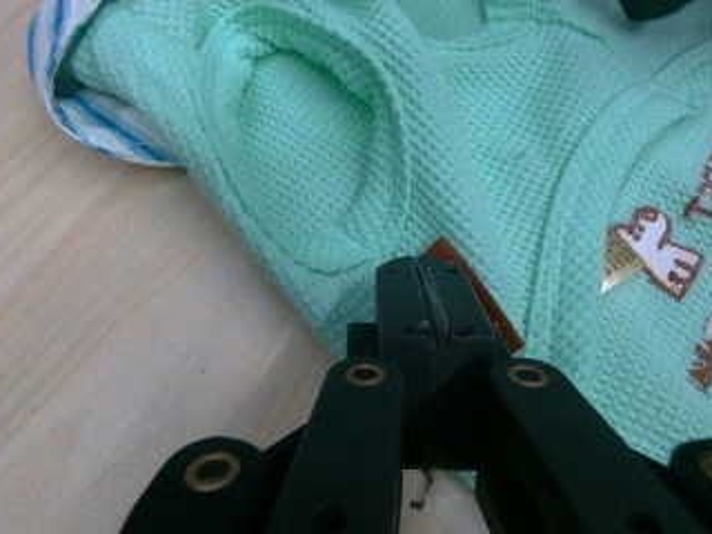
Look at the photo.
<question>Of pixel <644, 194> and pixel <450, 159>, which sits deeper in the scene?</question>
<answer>pixel <644, 194></answer>
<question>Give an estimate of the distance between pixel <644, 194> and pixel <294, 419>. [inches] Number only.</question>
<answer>4.5</answer>
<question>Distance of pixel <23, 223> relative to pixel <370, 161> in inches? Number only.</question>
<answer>3.6</answer>
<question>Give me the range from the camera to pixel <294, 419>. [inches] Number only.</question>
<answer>4.4</answer>
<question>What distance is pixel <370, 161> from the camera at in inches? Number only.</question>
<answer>4.5</answer>
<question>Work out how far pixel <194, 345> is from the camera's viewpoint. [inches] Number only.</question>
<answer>4.6</answer>
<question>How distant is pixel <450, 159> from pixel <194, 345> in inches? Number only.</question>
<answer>2.9</answer>
